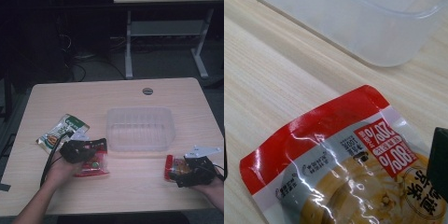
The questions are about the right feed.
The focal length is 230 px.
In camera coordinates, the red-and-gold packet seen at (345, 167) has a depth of 0.115 m.
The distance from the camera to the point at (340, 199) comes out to 0.108 m.
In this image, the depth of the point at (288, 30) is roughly 0.181 m.
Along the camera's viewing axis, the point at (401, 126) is 0.136 m out.
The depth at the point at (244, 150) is 0.132 m.
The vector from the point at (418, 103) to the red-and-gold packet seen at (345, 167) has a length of 0.070 m.
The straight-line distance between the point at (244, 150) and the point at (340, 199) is 0.064 m.
